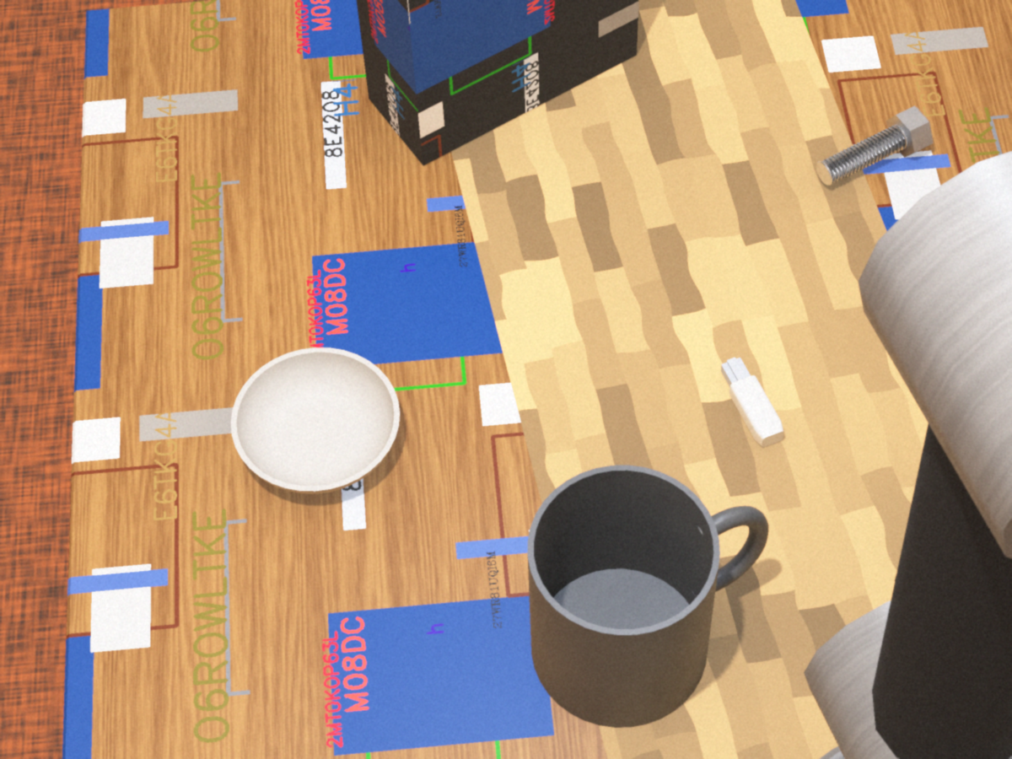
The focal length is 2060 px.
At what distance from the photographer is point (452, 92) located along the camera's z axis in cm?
120.7

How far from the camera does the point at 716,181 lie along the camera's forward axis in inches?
48.50

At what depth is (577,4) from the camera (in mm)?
1214

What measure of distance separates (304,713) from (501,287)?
283mm

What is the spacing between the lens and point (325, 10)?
1316 millimetres

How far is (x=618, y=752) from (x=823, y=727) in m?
0.105

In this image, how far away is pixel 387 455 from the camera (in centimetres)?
113.5

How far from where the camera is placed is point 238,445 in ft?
3.650

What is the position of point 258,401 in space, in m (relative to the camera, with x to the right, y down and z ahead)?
(-0.137, 0.012, 1.140)

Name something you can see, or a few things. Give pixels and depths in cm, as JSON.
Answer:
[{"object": "plug", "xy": [752, 403], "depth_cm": 113.2}, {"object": "bowl", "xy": [315, 420], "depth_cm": 114.4}]

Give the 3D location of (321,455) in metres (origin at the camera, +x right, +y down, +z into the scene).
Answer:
(-0.101, 0.042, 1.131)

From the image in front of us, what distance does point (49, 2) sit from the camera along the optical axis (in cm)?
215.2

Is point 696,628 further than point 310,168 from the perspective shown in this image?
No

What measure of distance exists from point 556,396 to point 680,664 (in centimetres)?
20.6

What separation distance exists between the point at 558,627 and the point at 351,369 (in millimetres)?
239

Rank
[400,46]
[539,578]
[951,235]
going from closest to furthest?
[951,235], [539,578], [400,46]

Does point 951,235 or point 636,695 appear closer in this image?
point 951,235

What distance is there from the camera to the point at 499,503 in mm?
1117
